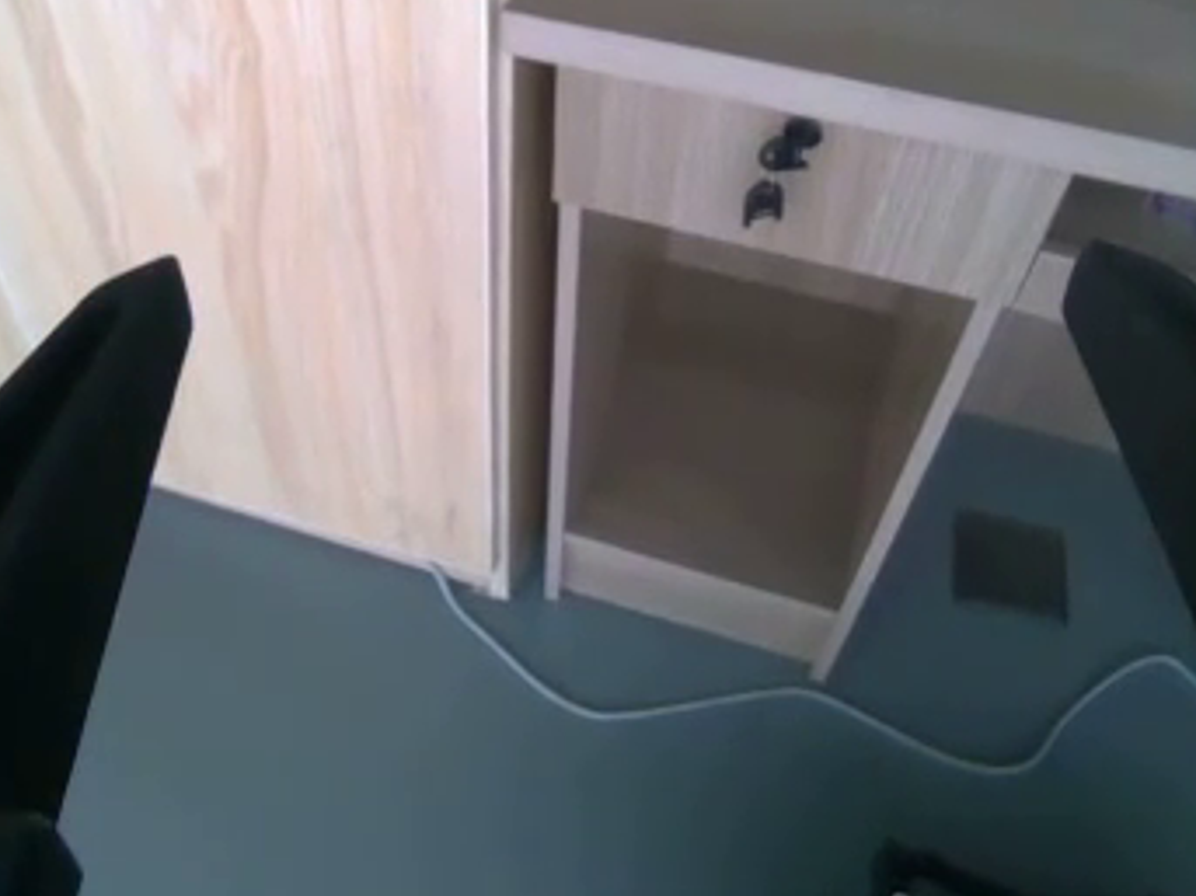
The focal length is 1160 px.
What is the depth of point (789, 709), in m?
1.032
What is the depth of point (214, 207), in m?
0.792
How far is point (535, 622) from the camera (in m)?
1.080
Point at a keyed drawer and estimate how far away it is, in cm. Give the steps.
Location: (908, 210)
Edge pixels: (560, 132), (1040, 240)
Size in pixels = sqrt((1040 - 560)^2 + (240 - 132)^2) = 492 px
Real size ≈ 27.2 cm
Depth = focal length * real size / size in pixels = 1160 * 27.2 / 492 = 64.1 cm
